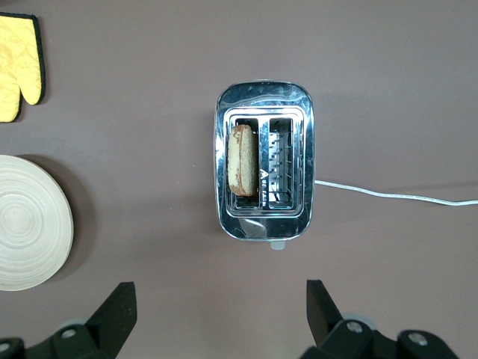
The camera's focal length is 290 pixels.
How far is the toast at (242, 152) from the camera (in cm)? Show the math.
True span ≈ 10.4 cm
Endpoints: (242, 124), (242, 196)
Span in pixels = 196 − 124 = 72 px
Depth = focal length × true span ÷ span in pixels = 290 × 10.4 ÷ 72 = 41.9 cm
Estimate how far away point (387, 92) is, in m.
0.60
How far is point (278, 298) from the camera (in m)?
0.66
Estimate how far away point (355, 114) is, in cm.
60.4
